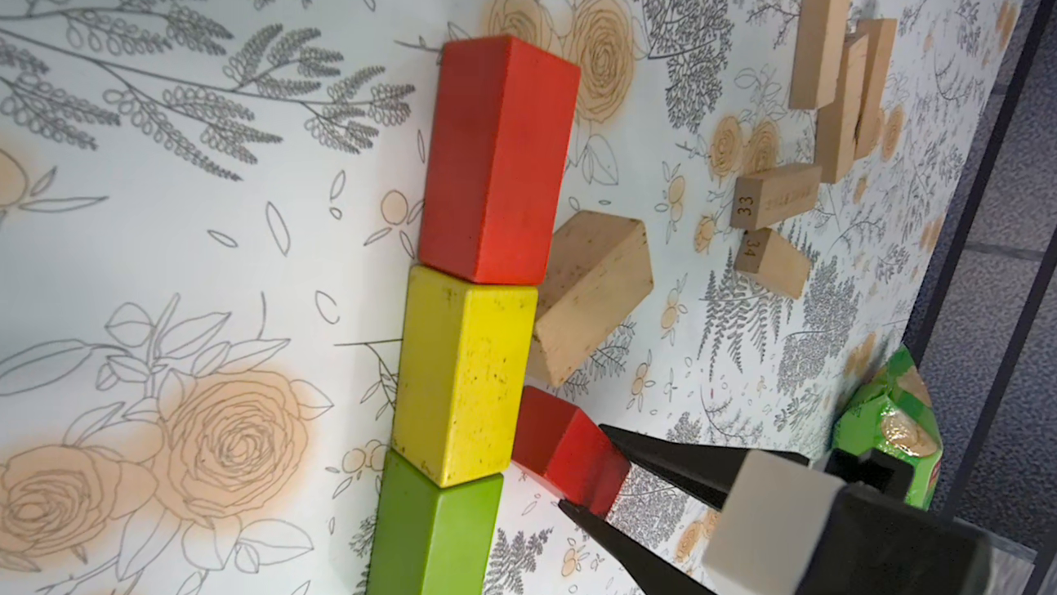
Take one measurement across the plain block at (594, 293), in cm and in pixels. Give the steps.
Physical size ≈ 5.4 cm
Edge pixels: (580, 366), (610, 215)
Size in the image = √((610 - 580)² + (366 - 215)²) = 154 px
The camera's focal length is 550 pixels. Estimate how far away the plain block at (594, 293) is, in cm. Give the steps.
Distance = focal length × physical size / size in the image = 550 × 5.4 / 154 = 19.3 cm
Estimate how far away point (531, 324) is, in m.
0.173
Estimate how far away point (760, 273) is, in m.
0.307
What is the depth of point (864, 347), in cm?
55.1
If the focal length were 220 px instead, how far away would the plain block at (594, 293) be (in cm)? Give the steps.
Distance = focal length × physical size / size in the image = 220 × 5.4 / 154 = 7.7 cm
